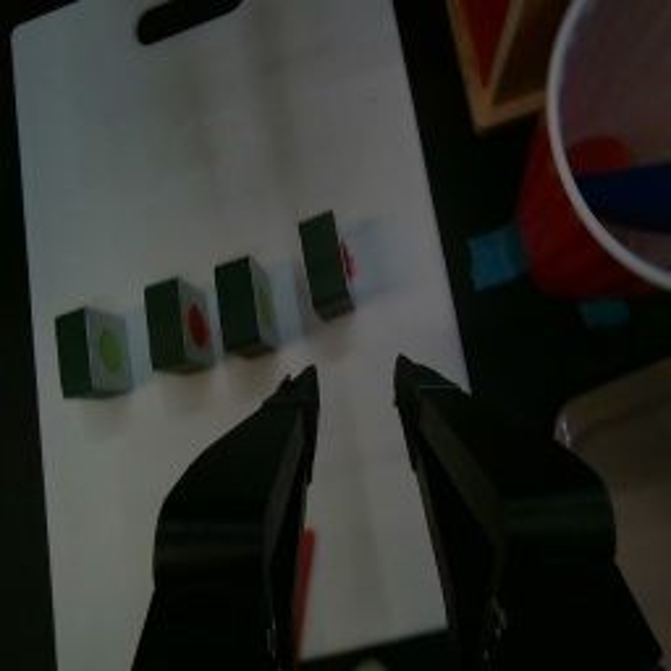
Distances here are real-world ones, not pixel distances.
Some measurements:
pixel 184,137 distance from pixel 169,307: 10 cm
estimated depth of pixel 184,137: 27 cm
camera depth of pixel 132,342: 26 cm
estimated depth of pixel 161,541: 7 cm
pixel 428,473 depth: 12 cm
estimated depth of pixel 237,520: 7 cm
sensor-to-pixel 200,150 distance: 27 cm
